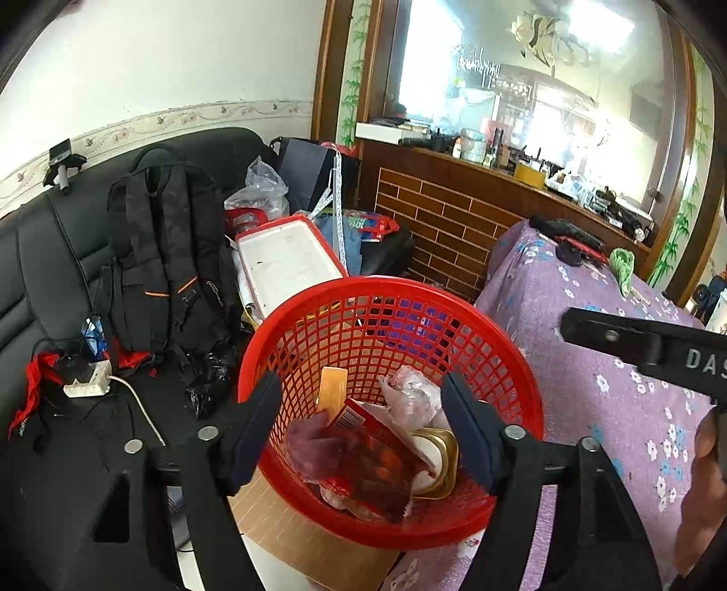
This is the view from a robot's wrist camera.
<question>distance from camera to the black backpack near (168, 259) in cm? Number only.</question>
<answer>50.2</answer>
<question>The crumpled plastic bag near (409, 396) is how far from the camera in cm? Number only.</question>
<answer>20.5</answer>
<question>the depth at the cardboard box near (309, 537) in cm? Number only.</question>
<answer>20.7</answer>
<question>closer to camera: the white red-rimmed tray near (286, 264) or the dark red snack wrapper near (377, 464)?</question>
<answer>dark red snack wrapper</answer>
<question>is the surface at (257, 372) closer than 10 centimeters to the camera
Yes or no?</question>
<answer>No.</answer>
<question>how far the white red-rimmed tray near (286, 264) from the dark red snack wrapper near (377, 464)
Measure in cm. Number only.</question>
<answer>59.2</answer>
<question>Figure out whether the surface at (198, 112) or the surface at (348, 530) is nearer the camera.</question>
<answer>surface at (348, 530)</answer>
